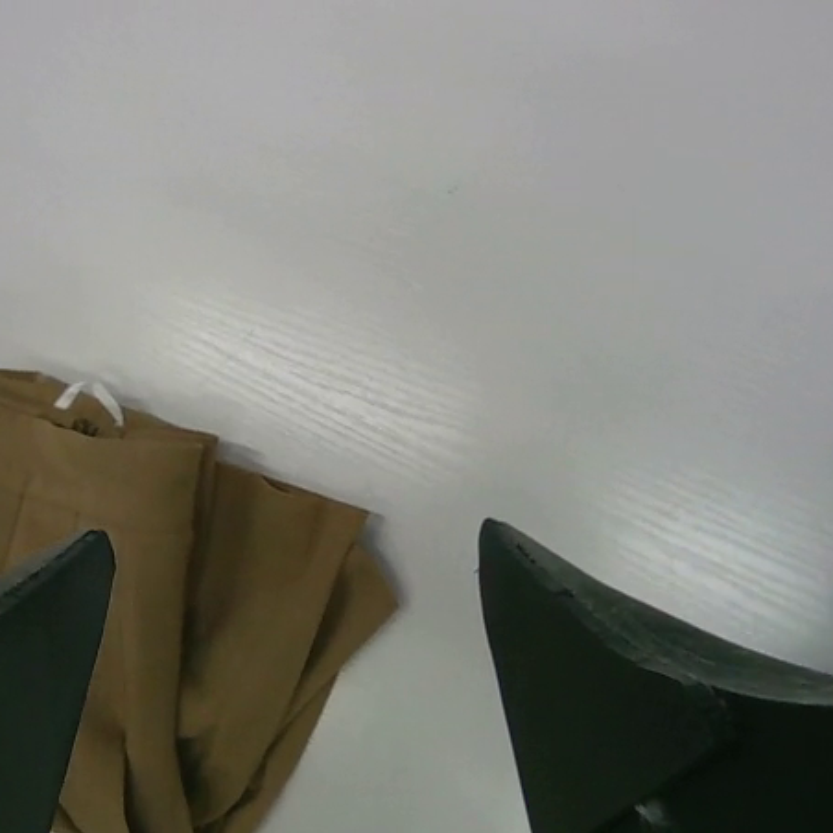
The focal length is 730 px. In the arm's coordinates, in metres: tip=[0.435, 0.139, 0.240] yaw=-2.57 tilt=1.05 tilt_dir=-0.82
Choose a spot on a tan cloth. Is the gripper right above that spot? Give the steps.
Tan cloth: pixel (247, 585)
Going straight down, the gripper lands at: (443, 551)
Offset right in the picture: about -0.093 m
Offset up in the picture: about -0.015 m
Picture right, in the arm's axes = (cos(yaw), sin(yaw)) = (cos(-2.57), sin(-2.57)) = (-0.841, -0.541)
Picture up, in the arm's axes = (-sin(yaw), cos(yaw)) = (0.541, -0.841)
Move = offset right * picture right + offset up * picture up = -0.093 * (-0.841, -0.541) + (-0.015) * (0.541, -0.841) = (0.070, 0.063) m
Goal = tip + move = (0.435, 0.139) + (0.070, 0.063) = (0.505, 0.202) m
Distance to move = sqrt(0.070^2 + 0.063^2) = 0.094 m
Lined up (within 0.02 m)? 0.094 >= 0.02, so no
